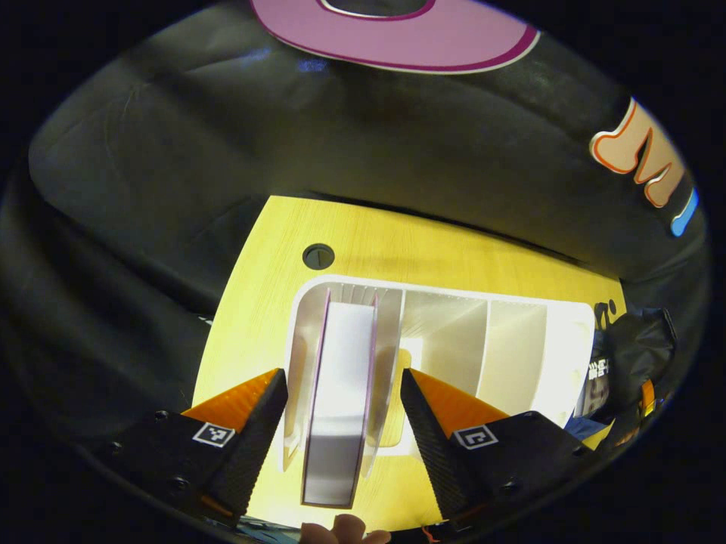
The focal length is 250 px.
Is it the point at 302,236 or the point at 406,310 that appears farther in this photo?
the point at 302,236

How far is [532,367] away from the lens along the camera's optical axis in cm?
20.8

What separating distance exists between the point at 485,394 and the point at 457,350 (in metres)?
0.136

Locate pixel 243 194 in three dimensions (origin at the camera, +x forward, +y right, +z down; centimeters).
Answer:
(41.5, -23.3, -17.6)

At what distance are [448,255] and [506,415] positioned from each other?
0.411 meters

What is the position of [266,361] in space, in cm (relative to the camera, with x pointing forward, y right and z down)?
(31.8, -14.2, 15.2)

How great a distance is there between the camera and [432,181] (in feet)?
1.132

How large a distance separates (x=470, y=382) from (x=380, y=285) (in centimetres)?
14.4

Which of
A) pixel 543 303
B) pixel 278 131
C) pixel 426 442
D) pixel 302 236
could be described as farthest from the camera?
pixel 302 236

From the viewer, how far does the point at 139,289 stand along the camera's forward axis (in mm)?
364

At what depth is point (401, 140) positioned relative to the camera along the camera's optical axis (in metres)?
0.270

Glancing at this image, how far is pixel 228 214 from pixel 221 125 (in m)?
0.224

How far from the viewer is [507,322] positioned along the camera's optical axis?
26.1 centimetres

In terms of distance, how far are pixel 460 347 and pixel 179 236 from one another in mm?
517

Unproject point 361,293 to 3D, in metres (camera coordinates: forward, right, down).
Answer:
(0.205, -0.002, 0.021)

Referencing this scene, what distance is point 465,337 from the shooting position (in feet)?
0.765

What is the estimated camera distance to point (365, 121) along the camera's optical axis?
0.816 ft

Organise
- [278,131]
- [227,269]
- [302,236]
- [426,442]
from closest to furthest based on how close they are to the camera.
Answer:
[426,442] → [278,131] → [302,236] → [227,269]

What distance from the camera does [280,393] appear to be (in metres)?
0.121

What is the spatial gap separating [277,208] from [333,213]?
0.119 meters

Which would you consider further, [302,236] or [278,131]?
[302,236]

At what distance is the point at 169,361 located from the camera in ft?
1.503

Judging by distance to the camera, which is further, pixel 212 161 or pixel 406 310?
pixel 212 161
